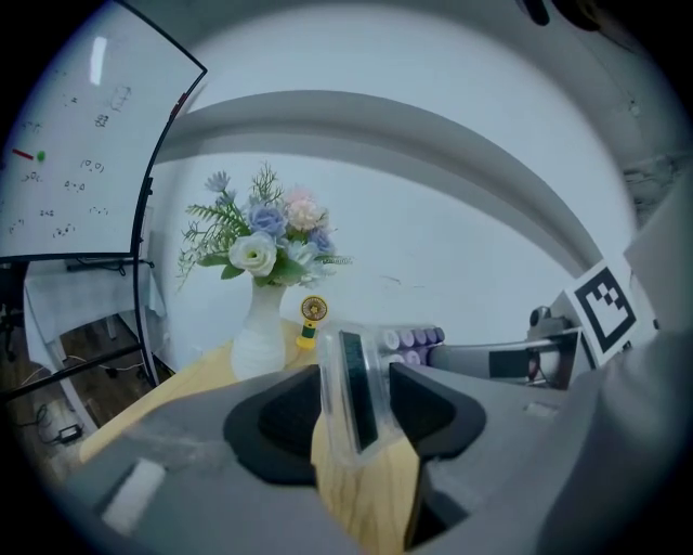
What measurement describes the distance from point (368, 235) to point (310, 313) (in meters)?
0.292

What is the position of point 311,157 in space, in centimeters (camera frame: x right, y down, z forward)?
(-13.0, -42.1, 47.9)

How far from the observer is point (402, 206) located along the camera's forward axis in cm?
48.2

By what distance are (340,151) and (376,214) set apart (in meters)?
0.258

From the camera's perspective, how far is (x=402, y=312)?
0.518 metres

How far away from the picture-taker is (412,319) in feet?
1.697

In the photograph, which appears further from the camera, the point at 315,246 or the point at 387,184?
the point at 387,184

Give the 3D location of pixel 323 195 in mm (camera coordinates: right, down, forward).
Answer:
(-83, -274, 493)

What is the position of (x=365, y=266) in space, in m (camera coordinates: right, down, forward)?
(0.052, -0.043, 0.510)

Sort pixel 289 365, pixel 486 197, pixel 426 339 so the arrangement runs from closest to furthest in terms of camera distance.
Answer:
pixel 426 339, pixel 289 365, pixel 486 197

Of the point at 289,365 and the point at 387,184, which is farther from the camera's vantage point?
the point at 387,184

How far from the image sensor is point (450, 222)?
0.477 m

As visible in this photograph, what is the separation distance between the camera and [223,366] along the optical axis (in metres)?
0.254

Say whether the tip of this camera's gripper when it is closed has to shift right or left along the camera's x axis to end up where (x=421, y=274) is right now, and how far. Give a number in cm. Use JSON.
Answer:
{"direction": "right", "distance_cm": 22.8}

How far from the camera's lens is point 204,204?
0.517m

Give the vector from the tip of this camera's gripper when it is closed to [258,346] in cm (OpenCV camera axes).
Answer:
(-14.8, 4.9, 11.3)

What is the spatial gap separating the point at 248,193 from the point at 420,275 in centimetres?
67.4

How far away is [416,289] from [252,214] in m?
0.492

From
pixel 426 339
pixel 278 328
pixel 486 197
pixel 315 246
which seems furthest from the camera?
pixel 486 197

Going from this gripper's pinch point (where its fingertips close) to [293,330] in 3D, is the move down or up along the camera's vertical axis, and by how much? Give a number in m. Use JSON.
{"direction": "down", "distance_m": 0.107}

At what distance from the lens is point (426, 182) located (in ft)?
1.531

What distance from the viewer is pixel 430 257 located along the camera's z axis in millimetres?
494

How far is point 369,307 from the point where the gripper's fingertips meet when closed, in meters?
0.419

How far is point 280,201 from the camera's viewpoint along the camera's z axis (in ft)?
0.615

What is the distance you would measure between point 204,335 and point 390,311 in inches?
31.57

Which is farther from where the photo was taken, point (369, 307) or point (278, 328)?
point (369, 307)

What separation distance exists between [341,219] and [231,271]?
398 mm
